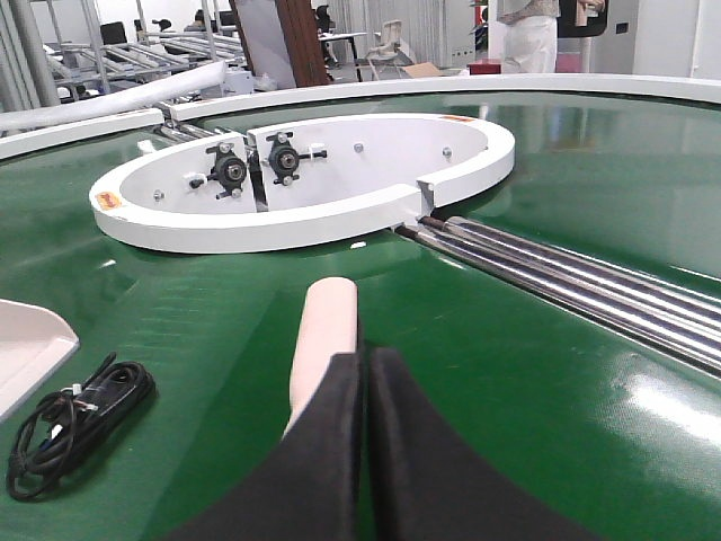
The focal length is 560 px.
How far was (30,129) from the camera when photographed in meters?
1.819

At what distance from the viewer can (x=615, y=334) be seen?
1.392 ft

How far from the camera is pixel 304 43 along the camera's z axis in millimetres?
1965

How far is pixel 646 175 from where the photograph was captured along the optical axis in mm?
760

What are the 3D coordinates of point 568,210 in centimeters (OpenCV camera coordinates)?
(24.7, -5.1, 67.1)

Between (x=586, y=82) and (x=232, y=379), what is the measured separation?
126.4 centimetres

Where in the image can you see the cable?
(80, 423)

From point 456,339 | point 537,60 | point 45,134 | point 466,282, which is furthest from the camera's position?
point 537,60

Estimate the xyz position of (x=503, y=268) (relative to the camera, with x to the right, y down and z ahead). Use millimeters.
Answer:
(137, 16, 543)

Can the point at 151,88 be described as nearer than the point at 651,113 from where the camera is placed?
No

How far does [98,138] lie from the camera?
4.547 ft

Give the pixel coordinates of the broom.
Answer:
(325, 339)

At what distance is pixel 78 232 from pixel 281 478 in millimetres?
771

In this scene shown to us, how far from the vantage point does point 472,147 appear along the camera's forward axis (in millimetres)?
933

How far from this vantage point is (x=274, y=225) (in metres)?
0.608

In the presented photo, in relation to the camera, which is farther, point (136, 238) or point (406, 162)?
point (406, 162)

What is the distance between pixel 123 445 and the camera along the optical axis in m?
0.365

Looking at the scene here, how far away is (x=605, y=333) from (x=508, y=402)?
0.115m

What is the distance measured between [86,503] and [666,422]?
344 millimetres
